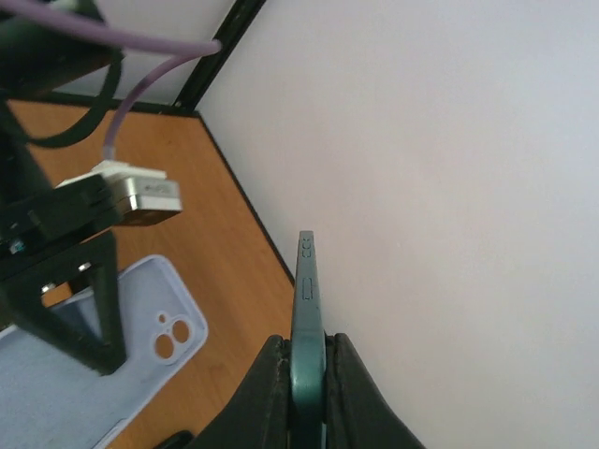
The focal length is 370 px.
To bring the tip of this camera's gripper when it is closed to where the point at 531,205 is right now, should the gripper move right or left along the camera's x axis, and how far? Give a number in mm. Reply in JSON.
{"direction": "right", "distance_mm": 272}

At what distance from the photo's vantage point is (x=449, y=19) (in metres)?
0.45

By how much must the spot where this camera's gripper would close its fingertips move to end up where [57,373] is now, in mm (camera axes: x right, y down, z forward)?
(-131, 48, 98)

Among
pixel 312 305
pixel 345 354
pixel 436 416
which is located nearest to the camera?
pixel 345 354

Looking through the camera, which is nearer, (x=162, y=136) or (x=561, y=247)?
(x=561, y=247)

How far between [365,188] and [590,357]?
34.1cm

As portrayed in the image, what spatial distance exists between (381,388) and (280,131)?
46.0cm

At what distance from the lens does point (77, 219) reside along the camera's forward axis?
18.5cm

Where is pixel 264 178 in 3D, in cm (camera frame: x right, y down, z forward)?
(-6.3, -8.1, 67.1)

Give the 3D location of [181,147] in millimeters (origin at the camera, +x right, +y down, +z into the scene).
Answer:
(-203, -130, 630)

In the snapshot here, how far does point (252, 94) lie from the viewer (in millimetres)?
660

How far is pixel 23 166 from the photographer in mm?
187

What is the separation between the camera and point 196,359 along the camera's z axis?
1.450 feet

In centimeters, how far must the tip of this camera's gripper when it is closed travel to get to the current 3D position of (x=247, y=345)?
43.3

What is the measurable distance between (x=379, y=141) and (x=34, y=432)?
48.2 centimetres

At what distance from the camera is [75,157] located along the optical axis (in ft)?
1.59

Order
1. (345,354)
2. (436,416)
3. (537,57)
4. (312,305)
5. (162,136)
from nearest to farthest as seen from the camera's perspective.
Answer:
1. (345,354)
2. (312,305)
3. (537,57)
4. (436,416)
5. (162,136)

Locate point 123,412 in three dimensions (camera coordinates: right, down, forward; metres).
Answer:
(-0.099, 0.106, 0.203)

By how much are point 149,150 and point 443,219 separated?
0.45 m

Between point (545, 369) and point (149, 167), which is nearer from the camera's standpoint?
point (545, 369)

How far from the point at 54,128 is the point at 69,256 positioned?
1.273ft

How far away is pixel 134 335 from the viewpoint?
0.760 feet

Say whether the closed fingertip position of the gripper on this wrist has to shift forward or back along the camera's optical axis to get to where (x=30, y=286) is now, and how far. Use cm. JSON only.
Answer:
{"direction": "forward", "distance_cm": 7.8}

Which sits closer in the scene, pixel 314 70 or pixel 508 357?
pixel 508 357

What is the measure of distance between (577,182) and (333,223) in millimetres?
323

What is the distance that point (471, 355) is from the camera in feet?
1.62

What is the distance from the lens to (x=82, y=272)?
199 millimetres
